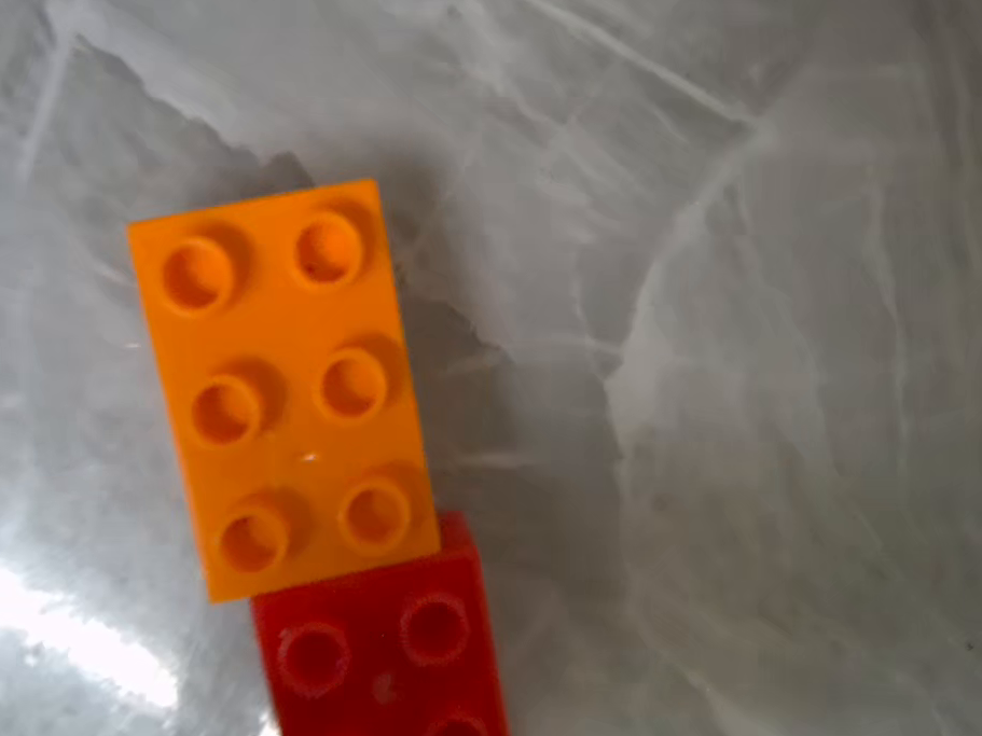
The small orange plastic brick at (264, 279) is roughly 1.2in across.
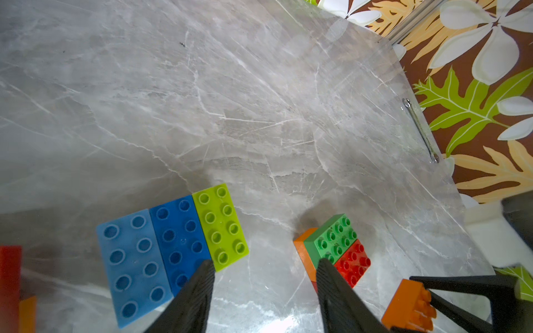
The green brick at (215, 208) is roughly 1.2in across.
